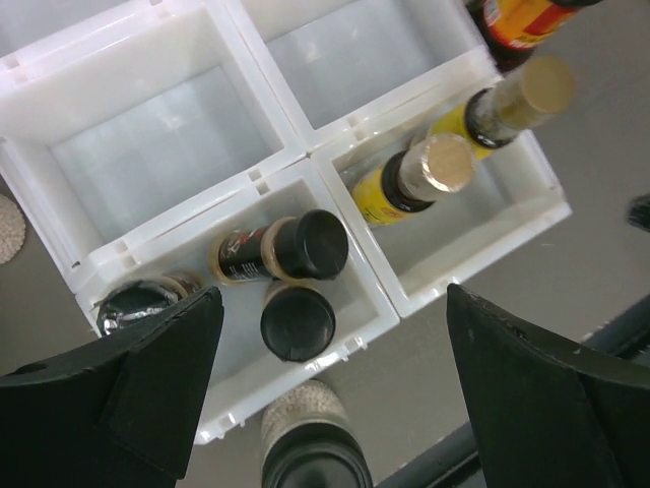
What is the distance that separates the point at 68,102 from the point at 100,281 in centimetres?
12.3

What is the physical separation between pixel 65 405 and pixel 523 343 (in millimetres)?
91

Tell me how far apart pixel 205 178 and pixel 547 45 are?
0.33 metres

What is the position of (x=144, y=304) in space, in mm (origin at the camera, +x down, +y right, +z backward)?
(30, -94, -200)

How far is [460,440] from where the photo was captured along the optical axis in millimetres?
345

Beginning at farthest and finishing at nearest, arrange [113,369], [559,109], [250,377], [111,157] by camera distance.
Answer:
[111,157] → [250,377] → [559,109] → [113,369]

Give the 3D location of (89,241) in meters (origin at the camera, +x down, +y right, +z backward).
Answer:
(-0.002, -0.169, -0.277)

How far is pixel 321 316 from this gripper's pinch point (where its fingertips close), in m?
0.07

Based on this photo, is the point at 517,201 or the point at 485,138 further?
the point at 517,201

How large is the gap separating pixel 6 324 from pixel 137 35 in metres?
0.23

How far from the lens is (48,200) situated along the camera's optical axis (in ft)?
0.84

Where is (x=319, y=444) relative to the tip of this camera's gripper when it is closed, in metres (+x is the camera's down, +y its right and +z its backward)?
(0.089, -0.007, -0.065)

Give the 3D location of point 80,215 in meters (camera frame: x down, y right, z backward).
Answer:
(-0.022, -0.182, -0.288)

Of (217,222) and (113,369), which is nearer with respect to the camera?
(113,369)

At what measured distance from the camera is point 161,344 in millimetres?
99

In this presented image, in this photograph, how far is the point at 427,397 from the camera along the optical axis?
33.6 cm

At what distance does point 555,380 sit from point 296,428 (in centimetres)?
18.7

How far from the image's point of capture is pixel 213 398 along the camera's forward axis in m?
0.28

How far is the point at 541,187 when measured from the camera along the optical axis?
0.31 m

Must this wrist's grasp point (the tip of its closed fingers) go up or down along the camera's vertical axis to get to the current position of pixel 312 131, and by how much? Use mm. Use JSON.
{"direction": "up", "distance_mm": 90}

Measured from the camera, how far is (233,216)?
240 millimetres

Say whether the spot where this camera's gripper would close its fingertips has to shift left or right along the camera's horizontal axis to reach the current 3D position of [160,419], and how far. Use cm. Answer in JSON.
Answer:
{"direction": "left", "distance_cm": 4.3}

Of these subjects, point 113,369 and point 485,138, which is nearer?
point 113,369

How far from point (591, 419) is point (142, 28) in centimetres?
28.0

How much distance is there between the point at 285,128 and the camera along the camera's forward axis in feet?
0.81

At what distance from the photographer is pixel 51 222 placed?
25.6cm

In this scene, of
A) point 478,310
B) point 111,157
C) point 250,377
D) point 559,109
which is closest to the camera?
point 478,310
